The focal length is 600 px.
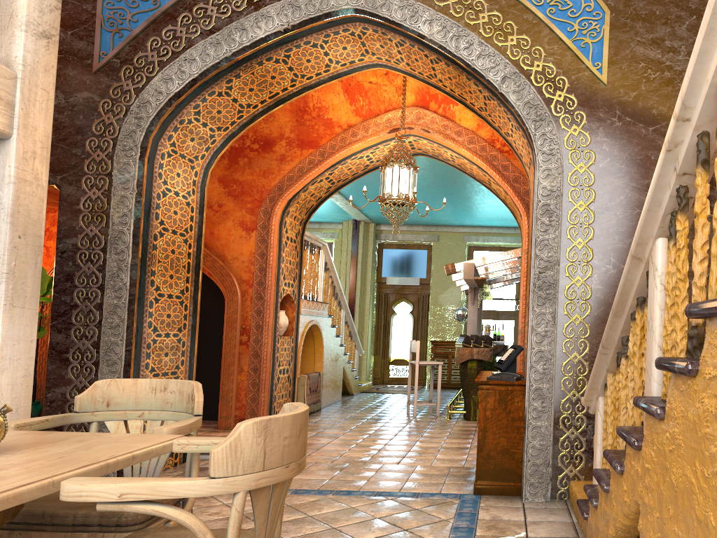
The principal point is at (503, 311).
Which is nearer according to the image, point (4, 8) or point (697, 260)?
point (697, 260)

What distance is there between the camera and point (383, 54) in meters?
6.25

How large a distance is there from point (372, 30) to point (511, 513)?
4669mm

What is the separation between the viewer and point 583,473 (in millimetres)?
5330

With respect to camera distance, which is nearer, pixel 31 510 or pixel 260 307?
pixel 31 510

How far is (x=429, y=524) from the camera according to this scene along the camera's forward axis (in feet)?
14.9

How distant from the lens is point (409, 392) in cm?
1079

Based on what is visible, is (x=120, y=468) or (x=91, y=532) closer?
(x=120, y=468)

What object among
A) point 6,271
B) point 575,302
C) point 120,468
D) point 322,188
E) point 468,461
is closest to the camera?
point 120,468

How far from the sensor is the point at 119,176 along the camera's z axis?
211 inches

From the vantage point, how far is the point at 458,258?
1645 centimetres

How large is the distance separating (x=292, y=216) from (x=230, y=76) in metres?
3.57

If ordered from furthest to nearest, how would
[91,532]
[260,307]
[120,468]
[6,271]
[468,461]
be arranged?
1. [260,307]
2. [468,461]
3. [6,271]
4. [91,532]
5. [120,468]

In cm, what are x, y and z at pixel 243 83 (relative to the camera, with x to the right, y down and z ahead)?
(-259, -225, 588)

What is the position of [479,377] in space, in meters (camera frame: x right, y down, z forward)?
(-0.21, 0.64, 5.82)

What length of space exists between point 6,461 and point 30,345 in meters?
1.99

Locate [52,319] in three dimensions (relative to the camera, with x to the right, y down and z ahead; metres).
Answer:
(-4.08, 0.07, 5.41)

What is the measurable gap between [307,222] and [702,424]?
8959 millimetres

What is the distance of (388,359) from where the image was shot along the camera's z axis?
1655cm

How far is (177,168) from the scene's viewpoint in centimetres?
599

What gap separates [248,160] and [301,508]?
19.1 ft

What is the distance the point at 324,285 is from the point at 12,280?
806cm

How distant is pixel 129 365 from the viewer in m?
5.39
